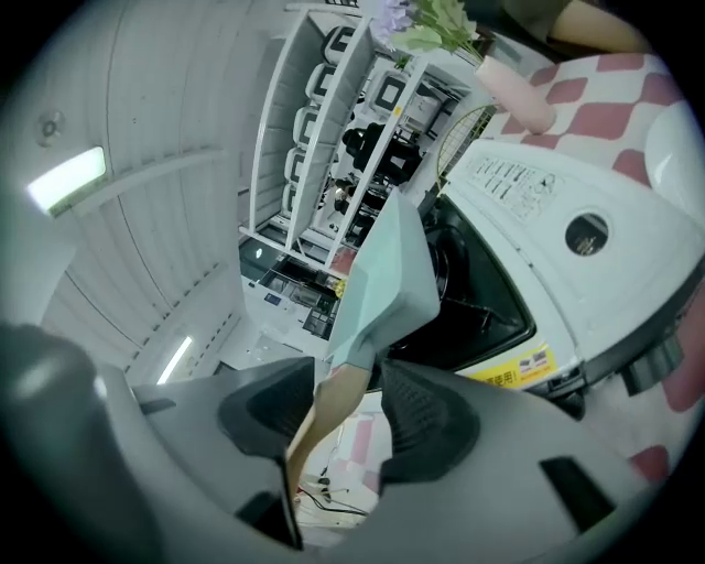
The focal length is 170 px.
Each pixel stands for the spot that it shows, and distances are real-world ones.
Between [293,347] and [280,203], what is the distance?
12.199 ft

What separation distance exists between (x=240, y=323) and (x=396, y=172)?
16.146ft

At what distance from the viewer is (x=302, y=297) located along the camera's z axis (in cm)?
521.5

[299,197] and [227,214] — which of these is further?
[227,214]

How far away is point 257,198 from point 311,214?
23.45 inches

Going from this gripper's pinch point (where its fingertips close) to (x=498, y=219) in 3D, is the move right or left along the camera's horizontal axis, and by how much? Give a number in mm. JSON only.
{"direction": "right", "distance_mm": 116}

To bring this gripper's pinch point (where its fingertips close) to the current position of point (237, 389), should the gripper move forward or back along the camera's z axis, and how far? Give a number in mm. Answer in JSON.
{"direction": "back", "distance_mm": 59}

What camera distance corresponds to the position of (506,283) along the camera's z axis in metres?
0.081

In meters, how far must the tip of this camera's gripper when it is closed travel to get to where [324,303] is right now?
5.252

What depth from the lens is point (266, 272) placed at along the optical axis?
532.2 centimetres

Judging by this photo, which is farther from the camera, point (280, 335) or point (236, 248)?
point (280, 335)

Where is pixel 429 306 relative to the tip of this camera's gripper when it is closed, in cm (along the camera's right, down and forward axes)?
(5.0, -3.9, -1.9)

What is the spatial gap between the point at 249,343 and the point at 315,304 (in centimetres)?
224.1

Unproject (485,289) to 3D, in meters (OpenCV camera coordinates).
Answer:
(0.093, 0.005, 0.098)

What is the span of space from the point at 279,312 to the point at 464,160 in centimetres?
512.3

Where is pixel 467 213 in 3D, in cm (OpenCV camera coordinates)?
(11.2, -6.6, 13.6)

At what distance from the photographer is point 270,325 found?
4.336m

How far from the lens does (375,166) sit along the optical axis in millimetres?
947

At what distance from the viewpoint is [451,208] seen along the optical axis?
0.167 metres

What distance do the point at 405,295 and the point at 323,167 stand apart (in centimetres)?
164.6

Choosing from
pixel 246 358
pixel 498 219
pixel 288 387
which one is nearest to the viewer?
pixel 288 387

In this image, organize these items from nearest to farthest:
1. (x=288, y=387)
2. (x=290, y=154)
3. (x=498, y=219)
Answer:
(x=288, y=387)
(x=498, y=219)
(x=290, y=154)

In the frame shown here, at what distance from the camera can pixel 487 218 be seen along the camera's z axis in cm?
10.7

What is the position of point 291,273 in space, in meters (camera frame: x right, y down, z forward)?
(-2.128, -0.281, 5.729)

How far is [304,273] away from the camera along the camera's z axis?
5838 mm

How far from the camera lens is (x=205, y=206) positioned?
1684 millimetres

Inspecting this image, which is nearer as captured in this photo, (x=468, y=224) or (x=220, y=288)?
(x=468, y=224)
